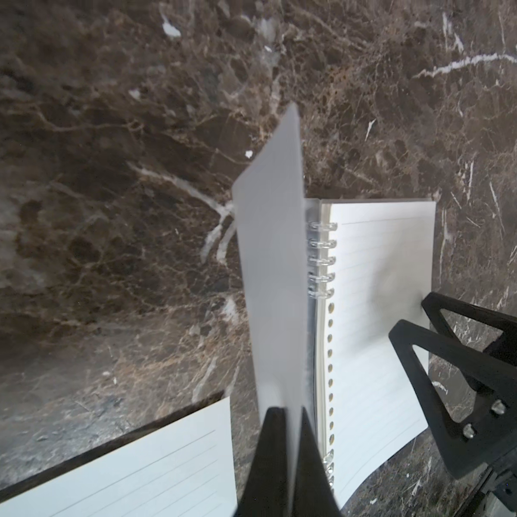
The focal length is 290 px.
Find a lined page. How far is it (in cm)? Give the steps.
Location: (382, 268)
Edges: (369, 473), (380, 202)
Span in pixels = sqrt((380 - 369)^2 + (473 - 202)^2) = 271 px
Actual span ≈ 21.2 cm
Distance from the camera = focal length * actual span / span in pixels = 290 * 21.2 / 271 = 22.7 cm
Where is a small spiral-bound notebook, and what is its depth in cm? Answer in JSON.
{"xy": [336, 259], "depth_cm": 19.0}
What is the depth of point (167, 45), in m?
0.122
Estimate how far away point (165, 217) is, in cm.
12.9
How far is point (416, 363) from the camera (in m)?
0.180
